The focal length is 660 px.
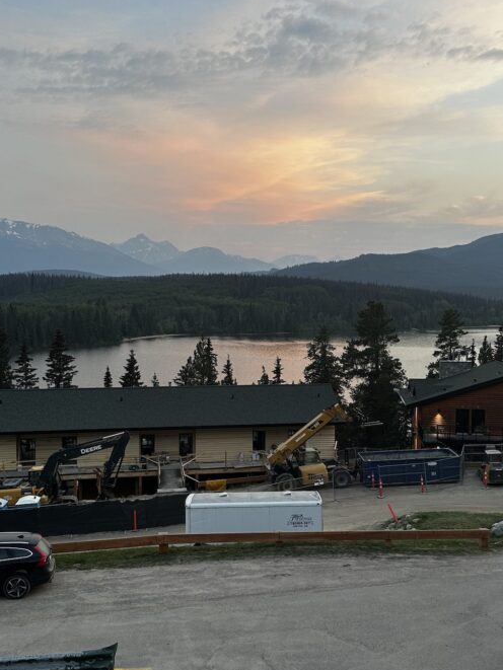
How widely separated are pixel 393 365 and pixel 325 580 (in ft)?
140

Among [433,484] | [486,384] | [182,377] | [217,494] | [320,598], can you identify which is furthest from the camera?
[182,377]

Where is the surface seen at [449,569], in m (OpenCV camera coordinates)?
(5.89, 6.99, 19.32)

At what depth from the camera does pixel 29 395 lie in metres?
43.0

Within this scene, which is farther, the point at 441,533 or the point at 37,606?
the point at 441,533

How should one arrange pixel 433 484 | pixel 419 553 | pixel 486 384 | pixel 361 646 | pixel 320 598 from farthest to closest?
pixel 486 384 → pixel 433 484 → pixel 419 553 → pixel 320 598 → pixel 361 646

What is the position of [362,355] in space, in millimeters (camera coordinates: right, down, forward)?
(9917, 1908, 58419)

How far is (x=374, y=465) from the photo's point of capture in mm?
36488

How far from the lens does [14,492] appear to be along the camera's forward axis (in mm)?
34121

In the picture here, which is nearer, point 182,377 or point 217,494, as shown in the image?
point 217,494

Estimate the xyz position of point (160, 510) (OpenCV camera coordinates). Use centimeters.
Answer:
(-407, 793, 2941)

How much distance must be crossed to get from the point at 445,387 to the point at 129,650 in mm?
36656

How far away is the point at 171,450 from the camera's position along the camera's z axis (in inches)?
1636

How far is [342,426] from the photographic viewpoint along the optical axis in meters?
61.5

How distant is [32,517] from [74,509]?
177 centimetres

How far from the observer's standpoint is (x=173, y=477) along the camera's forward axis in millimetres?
39893

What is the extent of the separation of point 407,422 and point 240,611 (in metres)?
47.4

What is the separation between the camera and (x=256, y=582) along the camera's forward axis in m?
18.5

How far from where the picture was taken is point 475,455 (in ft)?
134

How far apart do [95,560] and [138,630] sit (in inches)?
271

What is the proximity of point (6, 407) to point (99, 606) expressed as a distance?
27.6 metres

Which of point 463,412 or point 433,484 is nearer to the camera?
point 433,484

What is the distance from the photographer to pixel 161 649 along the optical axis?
14.0 m
